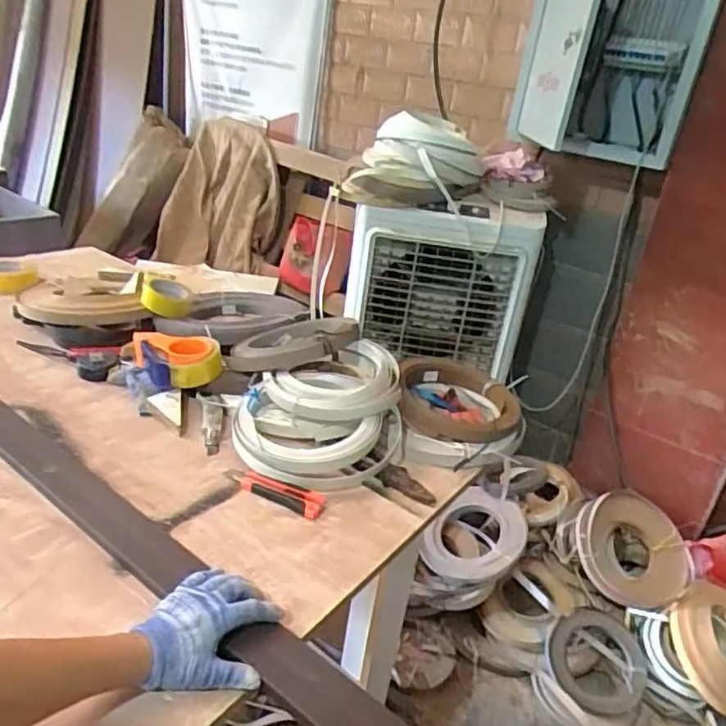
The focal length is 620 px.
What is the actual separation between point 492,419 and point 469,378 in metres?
0.11

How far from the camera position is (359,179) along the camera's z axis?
5.833 ft

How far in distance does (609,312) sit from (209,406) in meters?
1.32

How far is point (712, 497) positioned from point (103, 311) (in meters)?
1.60

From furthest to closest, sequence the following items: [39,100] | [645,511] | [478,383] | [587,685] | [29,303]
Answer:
1. [39,100]
2. [645,511]
3. [587,685]
4. [29,303]
5. [478,383]

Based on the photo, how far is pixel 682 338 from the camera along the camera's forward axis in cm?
171.3

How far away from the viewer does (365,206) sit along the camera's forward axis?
1791 millimetres

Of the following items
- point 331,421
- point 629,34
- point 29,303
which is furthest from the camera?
point 629,34

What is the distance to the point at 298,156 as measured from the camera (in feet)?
8.48

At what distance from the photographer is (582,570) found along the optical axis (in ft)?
5.27

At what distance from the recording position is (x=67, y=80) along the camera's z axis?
2.01 meters

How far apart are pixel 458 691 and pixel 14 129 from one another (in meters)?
2.45

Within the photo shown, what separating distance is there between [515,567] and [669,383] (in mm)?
662

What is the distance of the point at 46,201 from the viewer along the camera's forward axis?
94.94 inches

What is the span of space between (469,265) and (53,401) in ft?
3.73

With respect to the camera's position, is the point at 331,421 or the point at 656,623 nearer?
the point at 331,421

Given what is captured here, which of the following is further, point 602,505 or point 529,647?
point 602,505

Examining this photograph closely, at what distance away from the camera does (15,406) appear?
0.97 m

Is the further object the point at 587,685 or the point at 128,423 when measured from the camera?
the point at 587,685

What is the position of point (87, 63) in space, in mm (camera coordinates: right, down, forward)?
(-897, -974, 2005)

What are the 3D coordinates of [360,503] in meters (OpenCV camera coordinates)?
(-0.004, 0.189, 0.828)

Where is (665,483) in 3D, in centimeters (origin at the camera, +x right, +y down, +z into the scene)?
(85.8, 34.0, 174.7)

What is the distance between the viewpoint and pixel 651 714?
139.7cm
